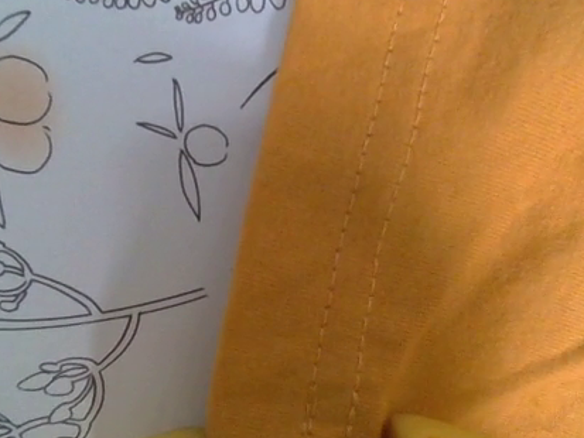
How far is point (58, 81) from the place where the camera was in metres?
0.083

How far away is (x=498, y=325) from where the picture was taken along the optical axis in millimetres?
89

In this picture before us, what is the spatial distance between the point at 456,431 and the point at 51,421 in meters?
0.065

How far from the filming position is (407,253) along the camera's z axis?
84 mm

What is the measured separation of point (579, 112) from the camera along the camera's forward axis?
8.7 cm

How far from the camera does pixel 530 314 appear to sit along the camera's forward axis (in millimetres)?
89

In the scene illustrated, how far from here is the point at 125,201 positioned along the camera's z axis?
8.5 cm

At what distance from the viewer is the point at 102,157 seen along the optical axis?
0.277 ft

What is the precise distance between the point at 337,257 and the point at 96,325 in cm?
4.0

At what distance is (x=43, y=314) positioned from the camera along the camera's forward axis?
0.087 m

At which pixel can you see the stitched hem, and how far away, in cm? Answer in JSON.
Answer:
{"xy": [355, 325], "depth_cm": 8.3}

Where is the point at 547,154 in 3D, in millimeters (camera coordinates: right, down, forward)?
(40, -10, 87)

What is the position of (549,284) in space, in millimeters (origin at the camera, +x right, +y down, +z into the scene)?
(42, 11, 89)

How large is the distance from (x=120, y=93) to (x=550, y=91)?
6.6cm
